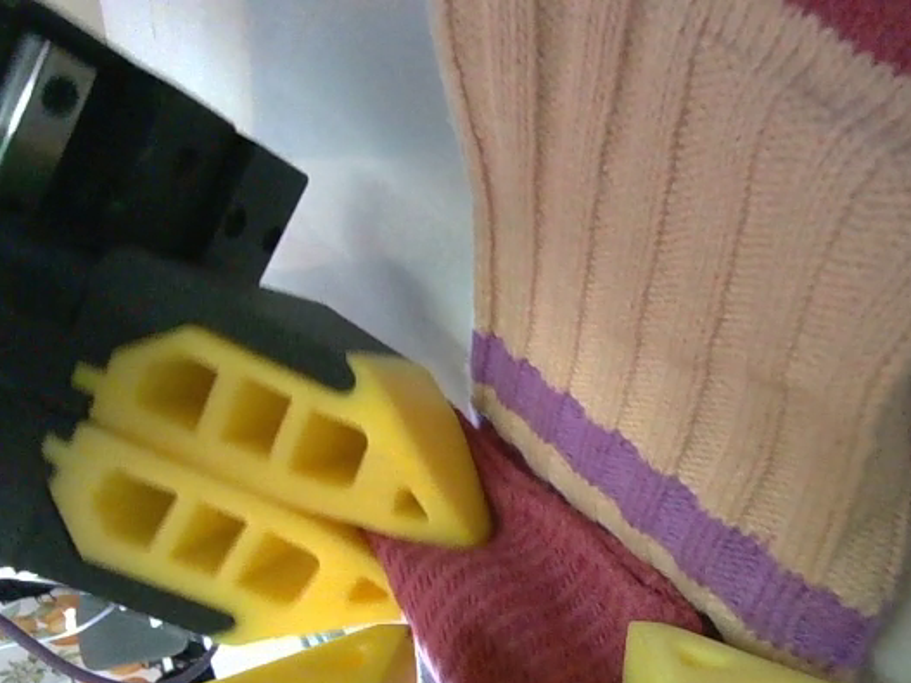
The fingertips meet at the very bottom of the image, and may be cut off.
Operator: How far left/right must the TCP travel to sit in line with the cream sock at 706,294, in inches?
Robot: Right 0.9 in
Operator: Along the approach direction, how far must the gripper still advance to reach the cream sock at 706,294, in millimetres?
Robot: Roughly 13 mm
